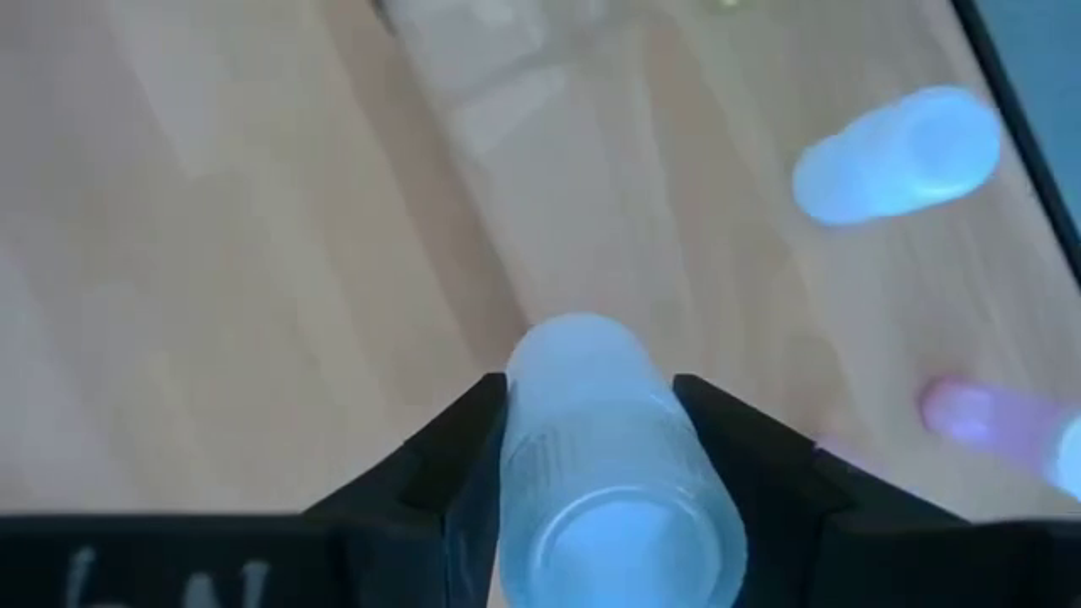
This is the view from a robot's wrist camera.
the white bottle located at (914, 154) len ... 6 centimetres.
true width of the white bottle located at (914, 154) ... 3 centimetres.
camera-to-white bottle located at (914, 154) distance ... 15 centimetres.
